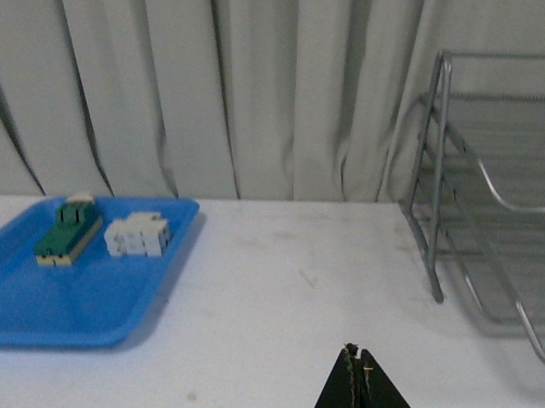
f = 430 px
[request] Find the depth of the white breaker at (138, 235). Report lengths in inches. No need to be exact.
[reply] 23 inches
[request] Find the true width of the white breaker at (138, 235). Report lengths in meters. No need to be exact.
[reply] 0.09 meters
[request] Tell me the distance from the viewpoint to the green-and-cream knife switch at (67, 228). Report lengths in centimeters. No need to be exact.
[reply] 61 centimeters
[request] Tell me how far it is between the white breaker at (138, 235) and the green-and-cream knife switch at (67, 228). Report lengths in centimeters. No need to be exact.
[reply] 11 centimeters
